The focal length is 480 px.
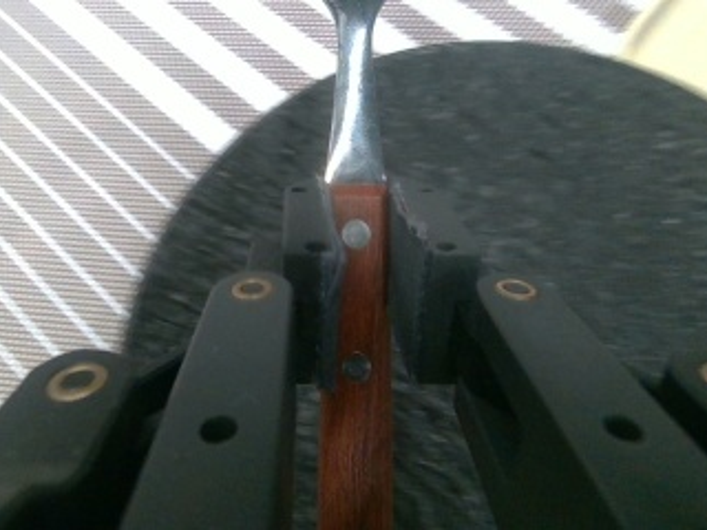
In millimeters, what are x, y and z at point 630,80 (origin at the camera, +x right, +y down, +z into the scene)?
(82, -55, 146)

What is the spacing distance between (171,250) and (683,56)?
183mm

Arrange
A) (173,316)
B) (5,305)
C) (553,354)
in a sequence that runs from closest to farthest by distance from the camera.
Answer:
(553,354) < (173,316) < (5,305)

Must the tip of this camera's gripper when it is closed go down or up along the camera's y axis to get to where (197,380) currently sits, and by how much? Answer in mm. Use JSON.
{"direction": "down", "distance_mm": 19}

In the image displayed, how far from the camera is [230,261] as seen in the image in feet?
0.467

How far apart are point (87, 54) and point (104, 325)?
105mm

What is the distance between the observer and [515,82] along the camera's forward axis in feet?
0.492

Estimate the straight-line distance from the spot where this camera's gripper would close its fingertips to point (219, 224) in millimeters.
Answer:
53

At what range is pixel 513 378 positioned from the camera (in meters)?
0.066

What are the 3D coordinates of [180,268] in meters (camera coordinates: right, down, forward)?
(-0.052, 0.001, 0.140)

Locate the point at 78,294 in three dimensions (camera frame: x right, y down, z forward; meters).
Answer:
(-0.094, 0.010, 0.158)

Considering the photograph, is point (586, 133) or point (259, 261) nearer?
point (259, 261)

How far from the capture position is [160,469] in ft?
0.157

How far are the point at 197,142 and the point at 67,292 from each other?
0.225 ft

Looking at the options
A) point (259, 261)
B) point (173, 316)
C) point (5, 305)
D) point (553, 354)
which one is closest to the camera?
point (553, 354)

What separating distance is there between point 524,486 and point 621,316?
96 mm

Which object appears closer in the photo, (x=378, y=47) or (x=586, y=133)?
(x=586, y=133)

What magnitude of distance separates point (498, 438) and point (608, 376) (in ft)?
0.063

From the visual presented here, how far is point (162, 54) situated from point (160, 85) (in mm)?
13

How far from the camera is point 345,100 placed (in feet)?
0.355

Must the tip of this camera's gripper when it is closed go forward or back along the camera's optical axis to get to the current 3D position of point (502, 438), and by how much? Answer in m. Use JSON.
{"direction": "back", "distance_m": 0.035}

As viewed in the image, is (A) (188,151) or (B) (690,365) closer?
(B) (690,365)

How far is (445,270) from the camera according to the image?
8.3 cm

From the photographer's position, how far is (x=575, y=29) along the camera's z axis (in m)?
0.174

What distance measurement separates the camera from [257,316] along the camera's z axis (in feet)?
0.237

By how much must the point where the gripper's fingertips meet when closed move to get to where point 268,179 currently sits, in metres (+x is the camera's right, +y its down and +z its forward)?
(-0.025, -0.022, 0.039)

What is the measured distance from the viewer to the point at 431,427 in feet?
0.463
